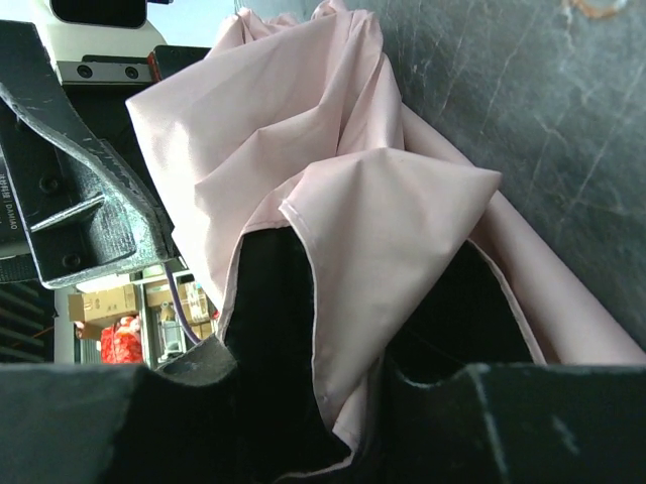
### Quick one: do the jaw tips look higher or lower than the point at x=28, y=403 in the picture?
higher

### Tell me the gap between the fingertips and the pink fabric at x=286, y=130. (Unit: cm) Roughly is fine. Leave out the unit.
8

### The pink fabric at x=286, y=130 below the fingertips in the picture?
no

